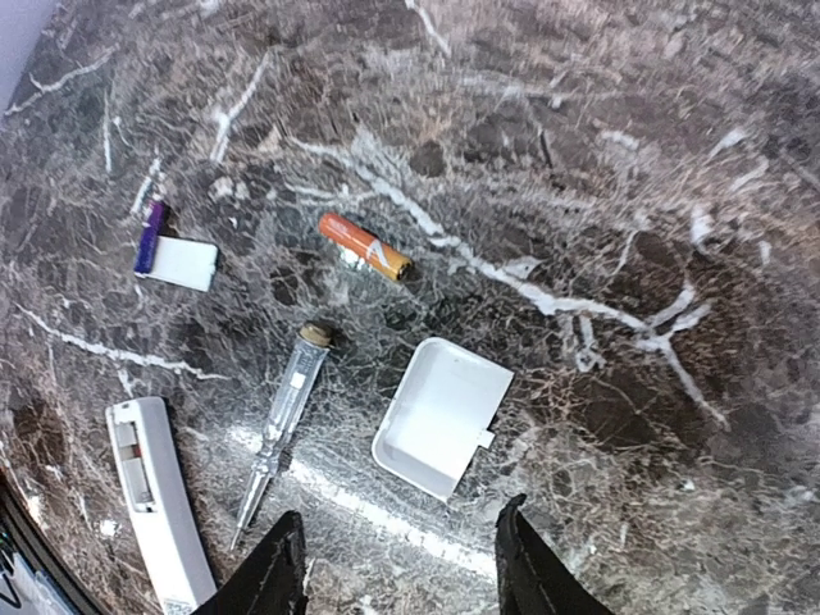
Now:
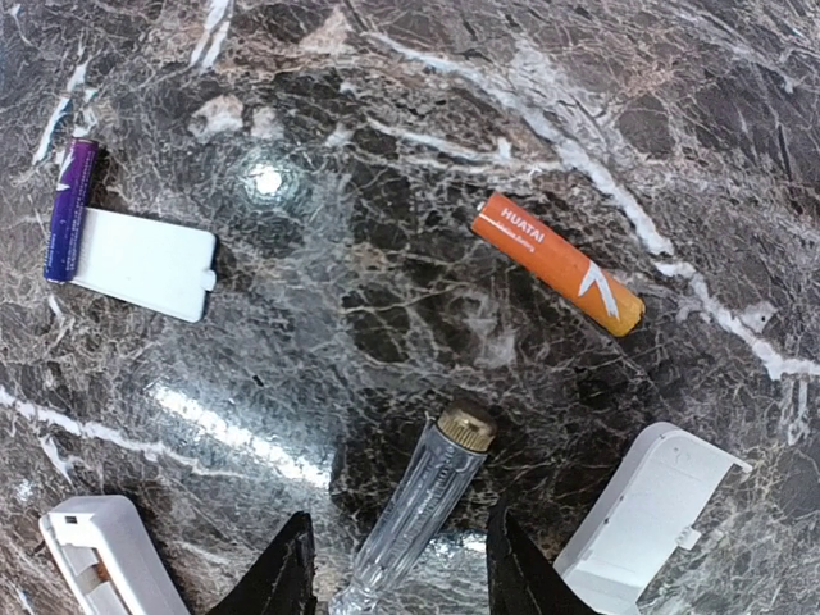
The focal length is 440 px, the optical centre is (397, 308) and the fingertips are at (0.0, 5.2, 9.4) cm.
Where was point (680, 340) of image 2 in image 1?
[452, 285]
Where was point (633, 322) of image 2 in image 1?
[398, 270]
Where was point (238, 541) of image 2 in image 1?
[215, 422]
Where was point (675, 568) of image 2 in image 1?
[486, 469]
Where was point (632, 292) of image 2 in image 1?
[407, 256]
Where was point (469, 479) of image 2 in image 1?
[318, 365]
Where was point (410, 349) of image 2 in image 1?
[298, 297]
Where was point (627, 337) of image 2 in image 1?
[412, 285]
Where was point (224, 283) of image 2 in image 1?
[220, 271]
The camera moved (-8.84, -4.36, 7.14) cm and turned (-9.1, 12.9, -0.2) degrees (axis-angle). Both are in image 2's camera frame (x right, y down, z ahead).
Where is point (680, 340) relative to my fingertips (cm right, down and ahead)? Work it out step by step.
Same point in image 1: (452, 285)
Lens distortion: too large to triangulate
Estimated depth ≈ 9.5 cm
Right of the camera ≈ 7.2 cm
Down from the camera ≈ 0.8 cm
From the fingertips = (right, down, depth) - fingertips = (7.2, 0.8, 9.5) - (0.0, 5.2, 9.4) = (7.2, -4.4, 0.1) cm
Between the fingers? no
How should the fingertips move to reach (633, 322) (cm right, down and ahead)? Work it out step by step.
Same point in image 1: (398, 270)
Lens distortion: significant, but it mostly cancels in the depth
Corrected for the turn = (398, 270) rotated by (9.1, -12.9, 0.2) degrees = (296, 196)
Parallax in x = 296 - 633 = -337 px
Pixels from centre = 296 - 397 = -101 px
Depth = (focal length × move right - pixels from centre × move ahead) / parallax = (440 × (-8.84) - (-101) × 7.14) / (-337) = (-3889.6 - (-721.14)) / (-337) = -3168.46 / (-337) = 9.4 cm
Right of the camera ≈ 5.6 cm
Down from the camera ≈ 0.3 cm
From the fingertips = (right, down, depth) - fingertips = (5.6, 0.3, 9.4) - (0.0, 5.2, 9.4) = (5.6, -4.9, 0.0) cm
Between the fingers? no
